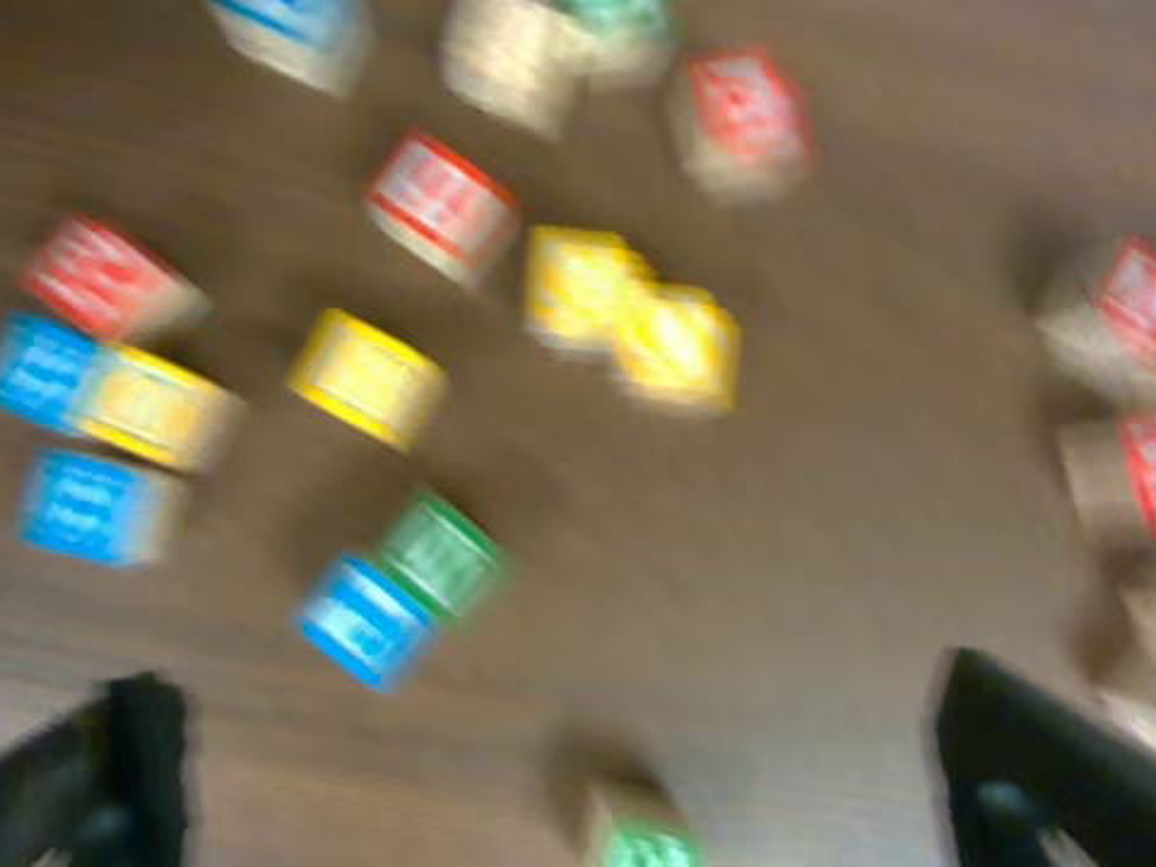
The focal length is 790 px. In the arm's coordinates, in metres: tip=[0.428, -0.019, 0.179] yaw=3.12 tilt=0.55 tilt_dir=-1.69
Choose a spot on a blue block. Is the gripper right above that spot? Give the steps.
Blue block: at (367, 622)
Where the gripper would land: (499, 577)
Gap right in the image ≈ -0.043 m
Gap up in the image ≈ -0.012 m
Image right, in the arm's axes = (cos(yaw), sin(yaw)) = (cos(3.12), sin(3.12)) = (-1.000, 0.022)
Image up, in the arm's axes = (-sin(yaw), cos(yaw)) = (-0.022, -1.000)
Move = gap right × image right + gap up × image up = -0.043 × (-1.000, 0.022) + (-0.012) × (-0.022, -1.000) = (0.043, 0.011) m
Goal = tip + move = (0.428, -0.019) + (0.043, 0.011) = (0.471, -0.008) m
Length of the move = √(0.043² + 0.011²) = 0.044 m
Lined up (within 0.02 m)? 0.044 ≥ 0.02, so no
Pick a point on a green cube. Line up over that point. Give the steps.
Green cube: at (441, 555)
Where the gripper would land: (499, 577)
Gap right in the image ≈ -0.019 m
Gap up in the image ≈ 0.010 m
Image right, in the arm's axes = (cos(yaw), sin(yaw)) = (cos(3.12), sin(3.12)) = (-1.000, 0.022)
Image up, in the arm's axes = (-sin(yaw), cos(yaw)) = (-0.022, -1.000)
Move = gap right × image right + gap up × image up = -0.019 × (-1.000, 0.022) + 0.010 × (-0.022, -1.000) = (0.019, -0.010) m
Goal = tip + move = (0.428, -0.019) + (0.019, -0.010) = (0.447, -0.029) m
Length of the move = √(0.019² + (-0.010)²) = 0.021 m
Already lined up (within 0.02 m)? 0.021 ≥ 0.02, so no
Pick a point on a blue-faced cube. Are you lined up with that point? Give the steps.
Blue-faced cube: at (104, 506)
Where the gripper would land: (499, 577)
Gap right in the image ≈ -0.126 m
Gap up in the image ≈ 0.023 m
Image right, in the arm's axes = (cos(yaw), sin(yaw)) = (cos(3.12), sin(3.12)) = (-1.000, 0.022)
Image up, in the arm's axes = (-sin(yaw), cos(yaw)) = (-0.022, -1.000)
Move = gap right × image right + gap up × image up = -0.126 × (-1.000, 0.022) + 0.023 × (-0.022, -1.000) = (0.125, -0.026) m
Goal = tip + move = (0.428, -0.019) + (0.125, -0.026) = (0.553, -0.045) m
Length of the move = √(0.125² + (-0.026)²) = 0.128 m
Lined up (within 0.02 m)? 0.128 ≥ 0.02, so no
